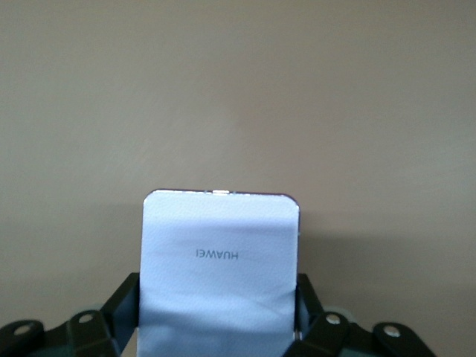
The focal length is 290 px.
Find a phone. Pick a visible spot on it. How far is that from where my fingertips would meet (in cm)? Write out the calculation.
Where the fingertips would meet: at (220, 284), depth ≈ 16.4 cm
Phone: at (219, 256), depth ≈ 13.4 cm
Ahead = object depth - fingertip depth = 13.4 - 16.4 = -3.0 cm
Right of the fingertips ≈ 0.1 cm
Down from the fingertips ≈ -2.4 cm
Distance = √(ahead² + right² + down²) = √((-3.0)² + 0.1² + (-2.4)²) = 3.8 cm
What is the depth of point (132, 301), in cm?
13.5
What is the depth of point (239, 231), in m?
0.134
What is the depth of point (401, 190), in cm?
21.5
